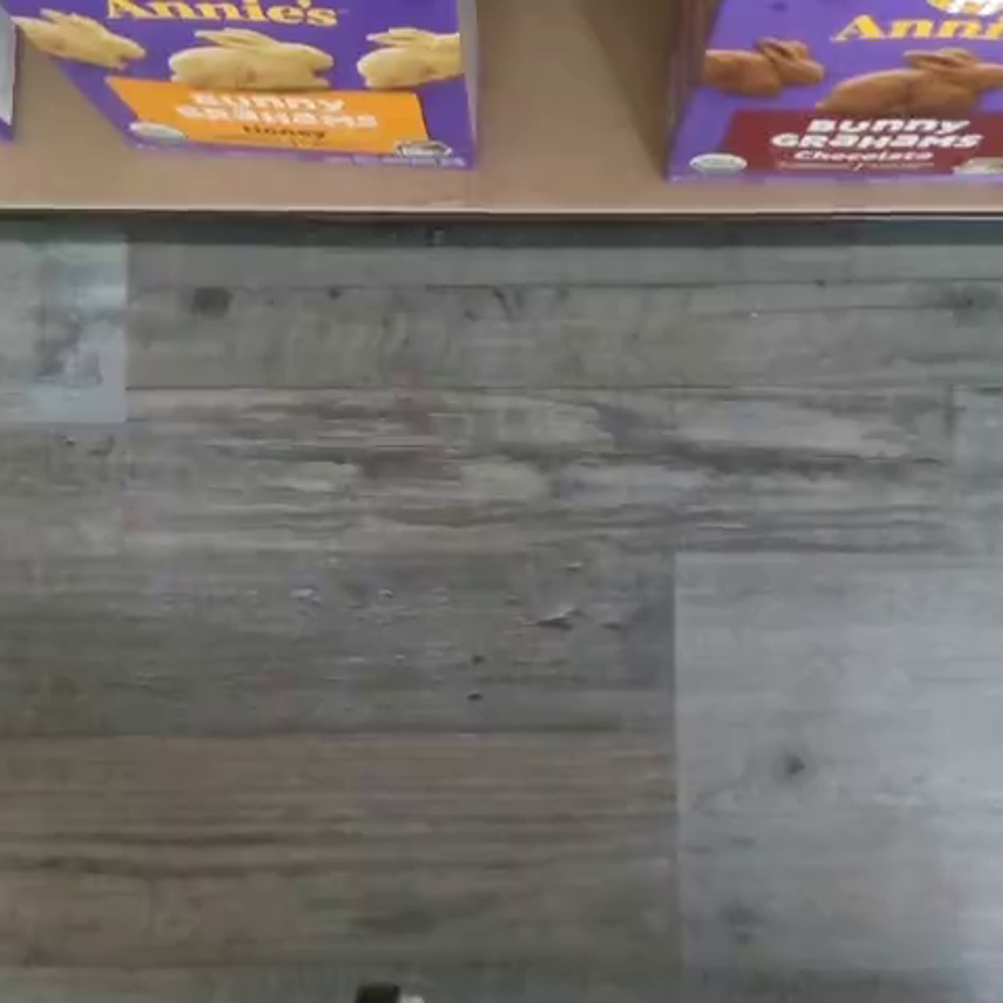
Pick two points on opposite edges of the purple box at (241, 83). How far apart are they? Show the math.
True size ≈ 13.6 cm
Edges: (78, 83), (473, 83)
Size in the image = 473 − 78 = 395 px
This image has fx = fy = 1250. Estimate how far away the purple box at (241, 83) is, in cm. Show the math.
Distance = focal length × true size ÷ size in the image = 1250 × 13.6 ÷ 395 = 43.0 cm
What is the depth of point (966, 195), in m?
0.502
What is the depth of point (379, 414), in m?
0.573
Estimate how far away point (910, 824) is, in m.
0.562
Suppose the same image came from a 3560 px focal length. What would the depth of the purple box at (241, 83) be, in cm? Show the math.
Distance = focal length × true size ÷ size in the image = 3560 × 13.6 ÷ 395 = 122.6 cm
